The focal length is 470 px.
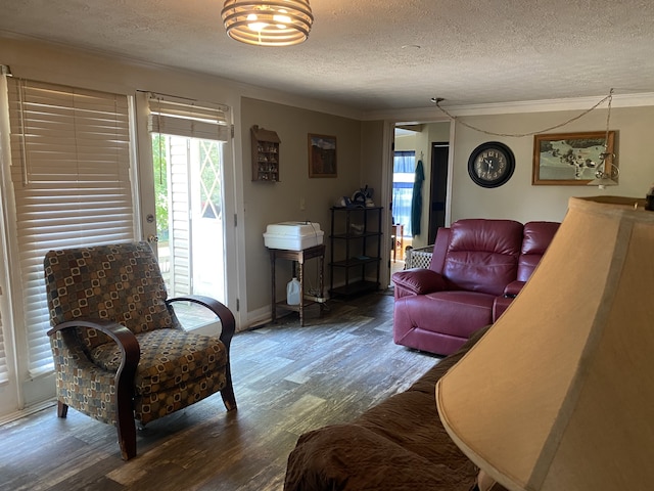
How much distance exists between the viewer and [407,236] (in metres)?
8.64

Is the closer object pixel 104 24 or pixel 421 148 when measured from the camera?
pixel 104 24

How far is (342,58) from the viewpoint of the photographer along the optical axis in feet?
10.5

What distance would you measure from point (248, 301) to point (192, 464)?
2.19 m

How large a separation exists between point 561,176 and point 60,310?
4.64 meters

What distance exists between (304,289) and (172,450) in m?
2.48

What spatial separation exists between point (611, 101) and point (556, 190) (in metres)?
0.97

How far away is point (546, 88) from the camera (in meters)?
4.21

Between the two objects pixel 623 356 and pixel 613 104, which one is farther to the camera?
pixel 613 104

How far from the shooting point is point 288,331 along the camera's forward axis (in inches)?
170

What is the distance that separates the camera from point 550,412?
48cm

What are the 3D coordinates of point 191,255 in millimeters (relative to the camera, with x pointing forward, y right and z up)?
(4285, -1230, -88)

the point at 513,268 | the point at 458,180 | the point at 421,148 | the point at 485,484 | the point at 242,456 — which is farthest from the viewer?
the point at 421,148

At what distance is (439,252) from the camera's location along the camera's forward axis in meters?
4.37

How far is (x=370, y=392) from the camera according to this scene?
3113 millimetres

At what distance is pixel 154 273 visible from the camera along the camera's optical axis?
10.0 feet

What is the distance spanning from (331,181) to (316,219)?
520mm

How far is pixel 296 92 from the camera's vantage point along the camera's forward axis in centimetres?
454

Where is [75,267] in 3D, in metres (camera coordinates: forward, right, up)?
(2.67, -1.43, -0.12)

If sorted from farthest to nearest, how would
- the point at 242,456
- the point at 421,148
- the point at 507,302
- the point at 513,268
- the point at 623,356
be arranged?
1. the point at 421,148
2. the point at 513,268
3. the point at 507,302
4. the point at 242,456
5. the point at 623,356

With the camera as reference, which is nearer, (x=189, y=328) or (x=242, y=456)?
(x=242, y=456)

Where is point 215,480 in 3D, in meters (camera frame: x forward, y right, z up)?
(2.20, -0.52, -1.09)

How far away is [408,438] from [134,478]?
4.83 ft
